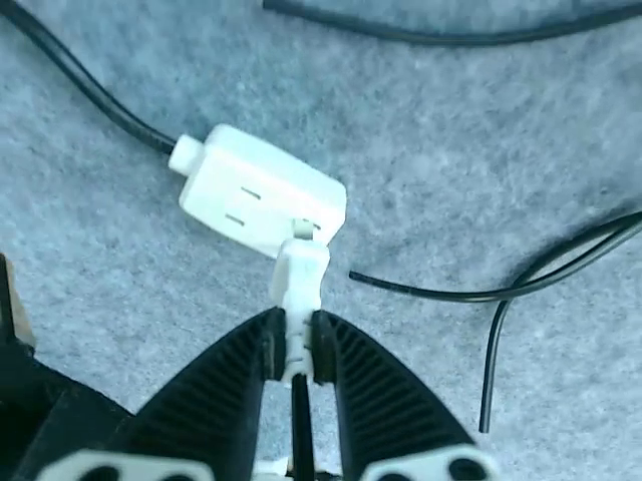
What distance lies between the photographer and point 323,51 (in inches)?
5.13

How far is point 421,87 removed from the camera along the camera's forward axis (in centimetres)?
13.5

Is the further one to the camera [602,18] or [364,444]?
[602,18]

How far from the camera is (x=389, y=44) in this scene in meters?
0.128

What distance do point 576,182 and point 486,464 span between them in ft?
0.359

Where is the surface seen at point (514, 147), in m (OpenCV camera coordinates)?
(0.058, -0.030, 0.145)

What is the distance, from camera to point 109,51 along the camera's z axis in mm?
133

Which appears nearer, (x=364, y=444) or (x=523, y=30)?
(x=364, y=444)

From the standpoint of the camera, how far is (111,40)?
0.131 meters

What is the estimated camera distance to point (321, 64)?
13.2 cm

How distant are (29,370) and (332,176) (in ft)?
0.581

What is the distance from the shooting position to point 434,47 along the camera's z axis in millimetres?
129

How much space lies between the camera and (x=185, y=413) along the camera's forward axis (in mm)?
86

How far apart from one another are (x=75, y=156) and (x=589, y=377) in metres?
0.229

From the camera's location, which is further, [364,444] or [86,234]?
[86,234]

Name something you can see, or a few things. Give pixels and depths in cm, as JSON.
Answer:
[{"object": "white socket block", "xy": [262, 199], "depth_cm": 13.8}, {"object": "small white plug", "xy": [300, 281], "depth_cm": 13.2}, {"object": "grey carpet", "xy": [522, 151], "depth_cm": 14.5}]

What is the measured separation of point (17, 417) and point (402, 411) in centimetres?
23.1

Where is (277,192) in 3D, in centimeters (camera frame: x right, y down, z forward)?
(-1.7, -1.4, 13.6)
